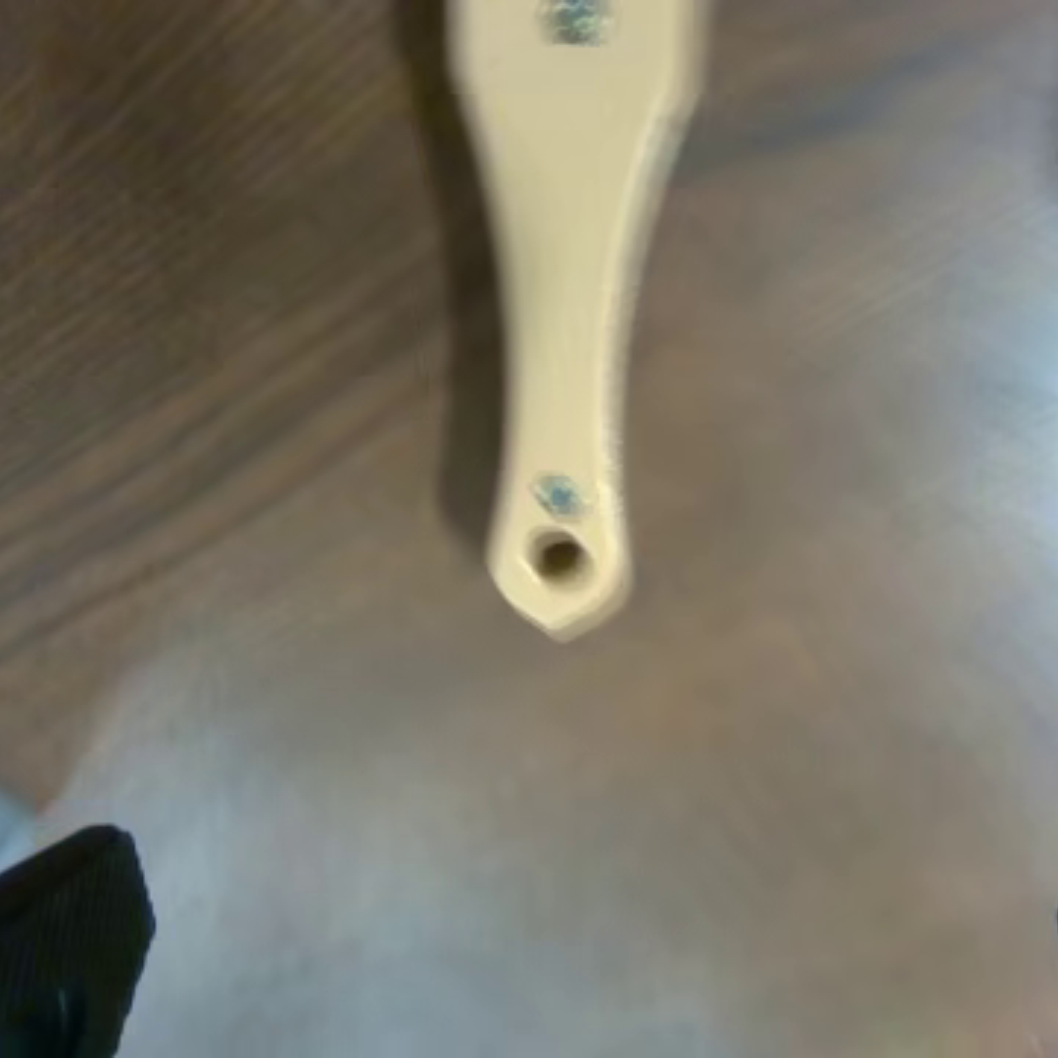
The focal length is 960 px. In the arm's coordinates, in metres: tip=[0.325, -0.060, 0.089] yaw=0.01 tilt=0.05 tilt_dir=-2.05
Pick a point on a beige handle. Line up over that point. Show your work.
Beige handle: at (577, 69)
Spot straight below the gripper: (603, 503)
Gap right in the image ≈ -0.004 m
Gap up in the image ≈ 0.071 m
Image right, in the arm's axes = (cos(yaw), sin(yaw)) = (cos(0.01), sin(0.01)) = (1.000, 0.010)
Image up, in the arm's axes = (-sin(yaw), cos(yaw)) = (-0.010, 1.000)
Move = gap right × image right + gap up × image up = -0.004 × (1.000, 0.010) + 0.071 × (-0.010, 1.000) = (-0.005, 0.071) m
Goal = tip + move = (0.325, -0.060) + (-0.005, 0.071) = (0.320, 0.011) m
Length of the move = √((-0.005)² + 0.071²) = 0.071 m
Lined up before moving (within 0.02 m)? 0.071 ≥ 0.02, so no
